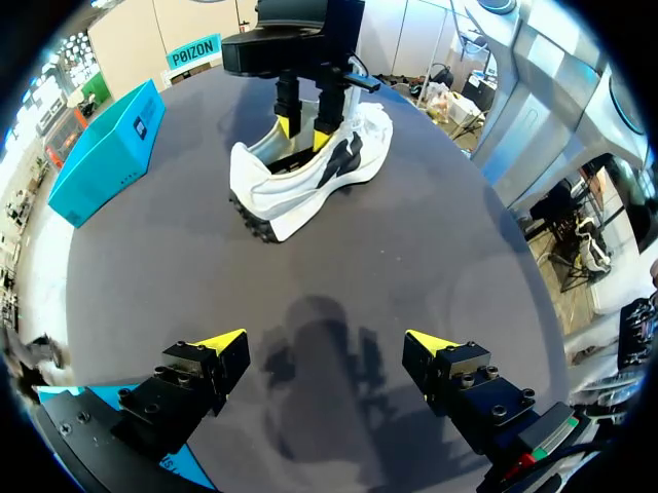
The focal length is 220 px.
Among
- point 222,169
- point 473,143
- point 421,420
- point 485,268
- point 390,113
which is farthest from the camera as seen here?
point 473,143

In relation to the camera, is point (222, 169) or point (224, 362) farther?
point (222, 169)

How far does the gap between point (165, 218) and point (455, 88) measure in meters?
2.874

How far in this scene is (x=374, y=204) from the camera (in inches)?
11.59

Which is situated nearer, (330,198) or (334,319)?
(334,319)

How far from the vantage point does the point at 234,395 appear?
0.634 ft

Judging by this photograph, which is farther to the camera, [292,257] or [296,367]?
[292,257]

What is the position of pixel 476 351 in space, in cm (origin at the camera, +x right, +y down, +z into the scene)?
(5.8, 3.9, 6.3)

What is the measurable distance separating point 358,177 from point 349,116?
3.57 inches

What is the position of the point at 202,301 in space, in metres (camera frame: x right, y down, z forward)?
(-0.156, 0.062, 0.235)

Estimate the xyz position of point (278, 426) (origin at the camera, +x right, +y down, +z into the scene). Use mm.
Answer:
(-55, 197, 181)

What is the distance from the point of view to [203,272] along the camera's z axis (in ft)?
0.820

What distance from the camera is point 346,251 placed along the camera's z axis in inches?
10.48

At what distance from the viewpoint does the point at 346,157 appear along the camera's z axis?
252 millimetres

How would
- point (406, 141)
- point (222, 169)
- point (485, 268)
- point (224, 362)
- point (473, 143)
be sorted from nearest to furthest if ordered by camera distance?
1. point (224, 362)
2. point (485, 268)
3. point (222, 169)
4. point (406, 141)
5. point (473, 143)

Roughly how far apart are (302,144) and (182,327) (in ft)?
0.953

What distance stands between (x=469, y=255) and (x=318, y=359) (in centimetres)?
25.0

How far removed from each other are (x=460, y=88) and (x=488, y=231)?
103.30 inches

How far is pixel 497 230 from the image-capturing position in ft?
0.944

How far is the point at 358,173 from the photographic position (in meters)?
0.287

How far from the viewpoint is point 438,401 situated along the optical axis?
0.199 feet

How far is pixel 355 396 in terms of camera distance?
0.654 ft

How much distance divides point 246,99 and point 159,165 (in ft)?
0.879
